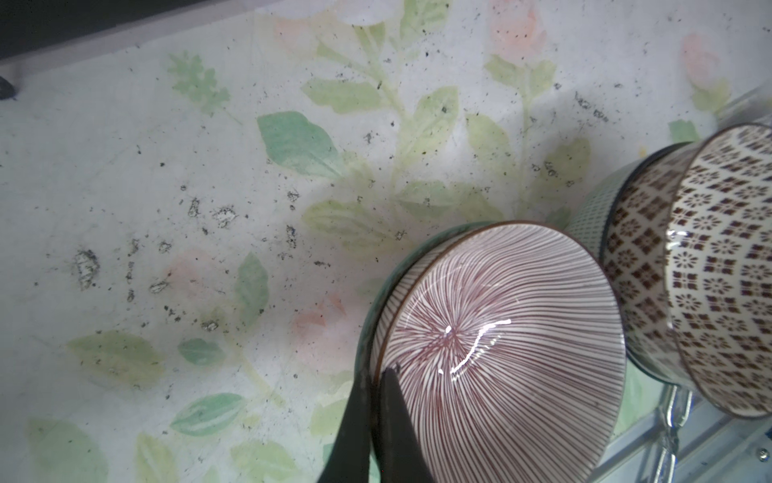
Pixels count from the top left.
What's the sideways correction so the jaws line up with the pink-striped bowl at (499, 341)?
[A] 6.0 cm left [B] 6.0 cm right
[B]
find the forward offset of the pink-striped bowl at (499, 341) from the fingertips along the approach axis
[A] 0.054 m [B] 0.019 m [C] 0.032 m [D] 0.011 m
[C]
